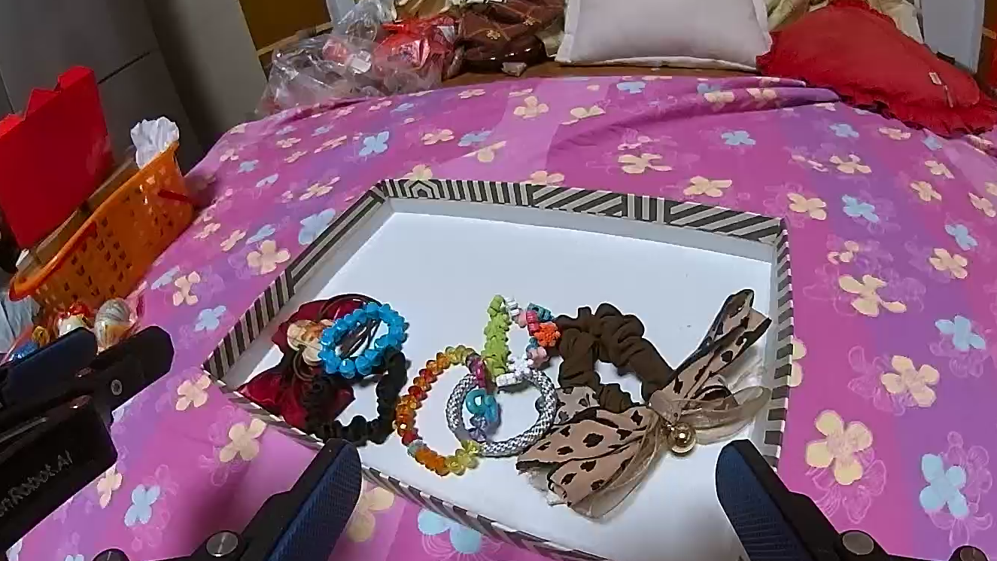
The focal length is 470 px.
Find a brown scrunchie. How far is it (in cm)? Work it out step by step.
Location: (609, 335)
Edge pixels: (559, 387), (643, 331)
Size in pixels = √((643 − 559)² + (387 − 331)²) = 101 px
Real size ≈ 5.2 cm
Depth = focal length × real size ÷ size in pixels = 470 × 5.2 ÷ 101 = 24.2 cm
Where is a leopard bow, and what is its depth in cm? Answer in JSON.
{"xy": [596, 454], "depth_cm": 19.6}
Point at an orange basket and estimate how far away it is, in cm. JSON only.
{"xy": [141, 220], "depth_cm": 44.8}
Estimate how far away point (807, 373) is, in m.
0.228
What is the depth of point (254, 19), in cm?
104.8
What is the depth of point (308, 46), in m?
0.794
